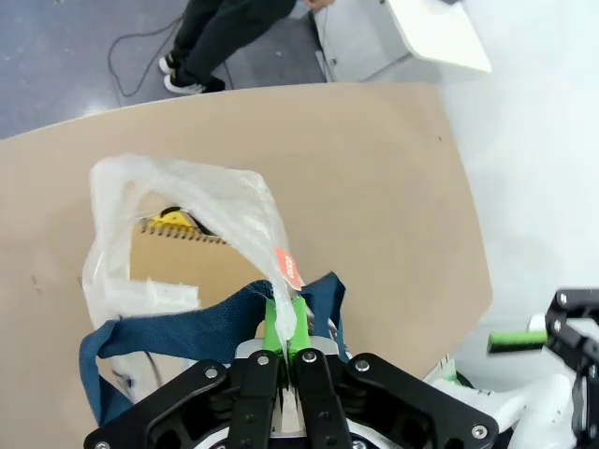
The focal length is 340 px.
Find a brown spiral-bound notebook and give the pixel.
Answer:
[183,267]

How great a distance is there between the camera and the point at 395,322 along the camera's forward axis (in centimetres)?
57.2

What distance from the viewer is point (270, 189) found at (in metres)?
0.471

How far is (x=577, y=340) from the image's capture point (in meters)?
0.141

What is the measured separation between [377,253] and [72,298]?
1.520ft

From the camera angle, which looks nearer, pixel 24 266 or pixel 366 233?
pixel 24 266

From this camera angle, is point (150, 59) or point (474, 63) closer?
point (474, 63)

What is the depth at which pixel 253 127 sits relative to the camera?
467mm

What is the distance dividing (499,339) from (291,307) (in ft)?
0.429

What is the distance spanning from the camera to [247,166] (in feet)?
1.496

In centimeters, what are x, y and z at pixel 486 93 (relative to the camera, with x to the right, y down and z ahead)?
(74.0, -53.8, 112.6)

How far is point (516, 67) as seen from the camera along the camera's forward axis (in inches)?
38.73

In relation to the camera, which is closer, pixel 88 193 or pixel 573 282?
pixel 88 193

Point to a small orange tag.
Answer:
(288,268)

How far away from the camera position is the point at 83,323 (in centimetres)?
32.1

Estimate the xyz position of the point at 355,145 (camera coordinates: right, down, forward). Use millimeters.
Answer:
(97, -144, 570)

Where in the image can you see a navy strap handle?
[168, 323]

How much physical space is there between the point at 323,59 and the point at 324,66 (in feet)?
0.173

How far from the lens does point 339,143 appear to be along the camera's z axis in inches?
21.70

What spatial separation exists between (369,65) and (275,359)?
1.732 m
